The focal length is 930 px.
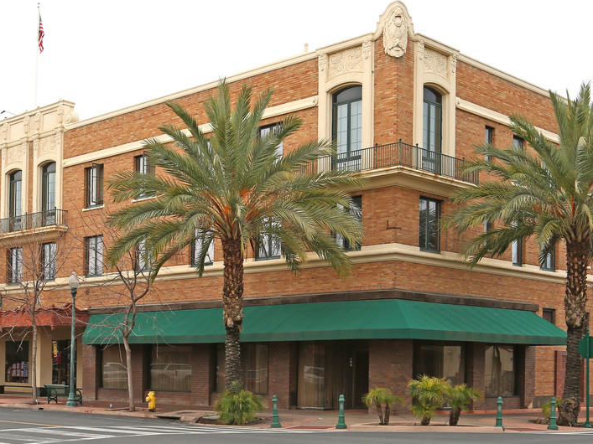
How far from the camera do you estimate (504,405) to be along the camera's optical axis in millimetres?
34484

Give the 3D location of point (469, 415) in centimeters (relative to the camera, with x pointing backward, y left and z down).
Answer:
(-3156, -574, 646)

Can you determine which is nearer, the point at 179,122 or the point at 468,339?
the point at 468,339

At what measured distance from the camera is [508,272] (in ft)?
116

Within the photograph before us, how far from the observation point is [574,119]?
95.0 feet

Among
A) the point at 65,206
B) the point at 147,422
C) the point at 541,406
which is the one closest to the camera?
the point at 147,422

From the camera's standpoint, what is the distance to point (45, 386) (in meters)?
37.6

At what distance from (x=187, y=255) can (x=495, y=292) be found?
11.9 metres

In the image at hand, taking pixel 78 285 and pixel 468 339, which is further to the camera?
pixel 78 285

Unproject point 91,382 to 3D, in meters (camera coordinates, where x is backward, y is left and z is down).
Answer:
(-39.76, 8.81, 6.92)

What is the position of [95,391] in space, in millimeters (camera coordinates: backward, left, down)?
(-39650, 8636, 7297)

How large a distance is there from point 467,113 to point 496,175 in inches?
108

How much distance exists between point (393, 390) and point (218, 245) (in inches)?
379

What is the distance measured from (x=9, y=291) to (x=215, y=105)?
2047 cm

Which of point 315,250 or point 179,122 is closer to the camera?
point 315,250

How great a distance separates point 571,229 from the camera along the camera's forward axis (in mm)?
28784

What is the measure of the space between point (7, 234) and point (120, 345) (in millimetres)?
9438

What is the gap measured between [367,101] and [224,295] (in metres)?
8.16

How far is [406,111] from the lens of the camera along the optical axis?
31131 mm

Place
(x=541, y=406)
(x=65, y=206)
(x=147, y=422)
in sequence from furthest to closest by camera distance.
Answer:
(x=65, y=206) → (x=541, y=406) → (x=147, y=422)

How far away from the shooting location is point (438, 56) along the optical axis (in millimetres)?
32898

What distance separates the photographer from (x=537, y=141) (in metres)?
28.8

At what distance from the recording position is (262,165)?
93.3 feet
